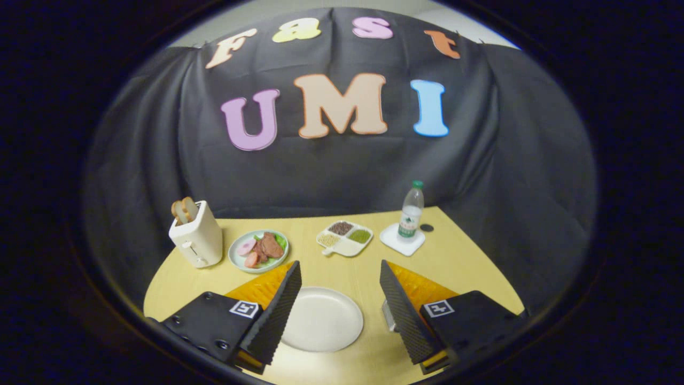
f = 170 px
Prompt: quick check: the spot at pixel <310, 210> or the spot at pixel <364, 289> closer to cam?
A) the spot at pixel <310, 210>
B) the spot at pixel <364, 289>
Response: B

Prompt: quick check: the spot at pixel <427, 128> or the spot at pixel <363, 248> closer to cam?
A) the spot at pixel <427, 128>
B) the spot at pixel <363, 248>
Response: B

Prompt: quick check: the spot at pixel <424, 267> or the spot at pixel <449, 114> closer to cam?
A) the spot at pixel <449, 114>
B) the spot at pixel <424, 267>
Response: B

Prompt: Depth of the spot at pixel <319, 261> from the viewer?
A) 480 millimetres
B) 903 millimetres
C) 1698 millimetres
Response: A

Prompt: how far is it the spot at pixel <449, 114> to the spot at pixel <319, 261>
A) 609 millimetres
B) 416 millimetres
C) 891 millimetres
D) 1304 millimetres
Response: C

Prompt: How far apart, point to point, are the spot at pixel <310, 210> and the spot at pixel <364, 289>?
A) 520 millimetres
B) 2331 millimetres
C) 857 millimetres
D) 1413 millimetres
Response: A

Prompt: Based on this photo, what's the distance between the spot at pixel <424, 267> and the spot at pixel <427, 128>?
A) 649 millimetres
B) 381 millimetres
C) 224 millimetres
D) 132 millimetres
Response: A

